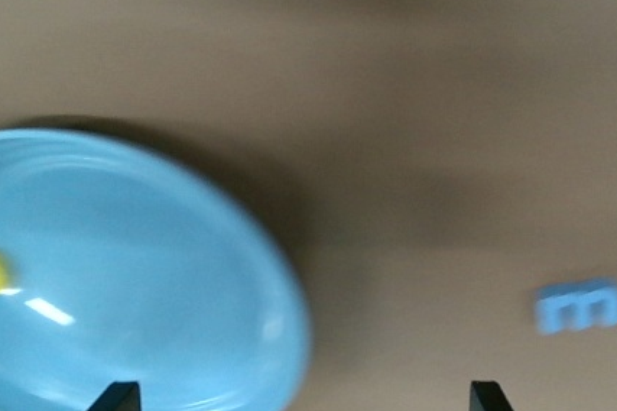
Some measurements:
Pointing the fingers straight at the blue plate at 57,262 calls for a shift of 12.7 cm left and 1.4 cm up.
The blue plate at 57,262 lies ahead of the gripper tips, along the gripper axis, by 10.4 cm.
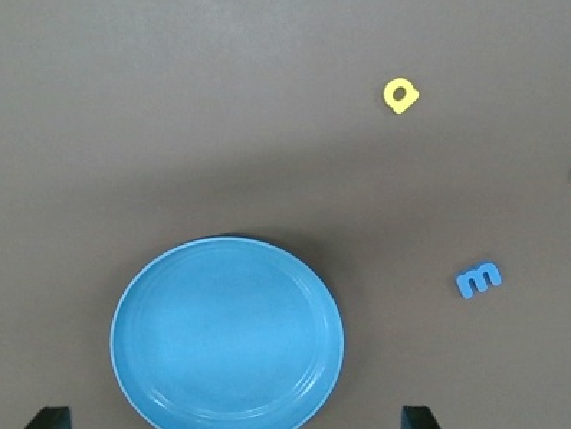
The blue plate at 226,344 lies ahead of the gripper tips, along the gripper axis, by 32.1 cm.
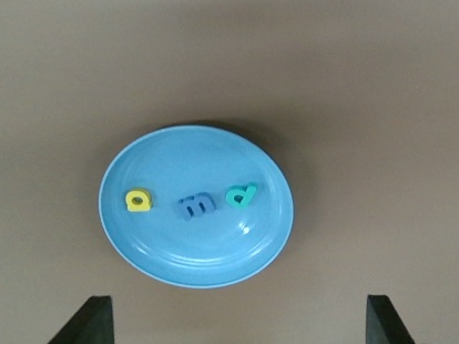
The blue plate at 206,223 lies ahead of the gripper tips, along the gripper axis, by 30.1 cm.
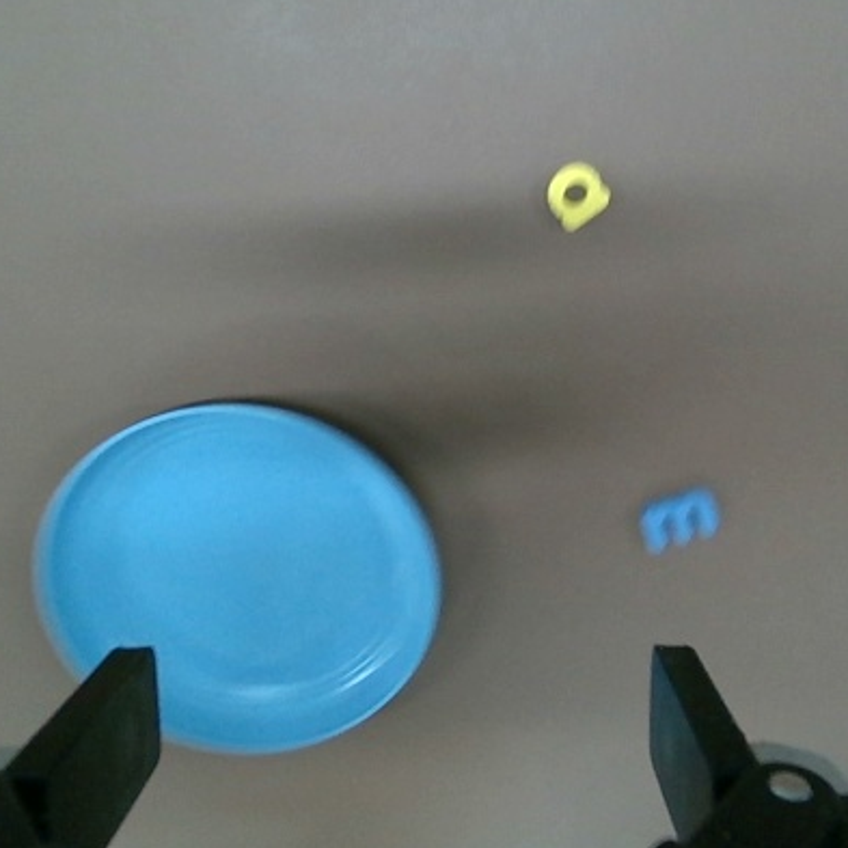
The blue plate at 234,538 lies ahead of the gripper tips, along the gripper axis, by 26.3 cm.
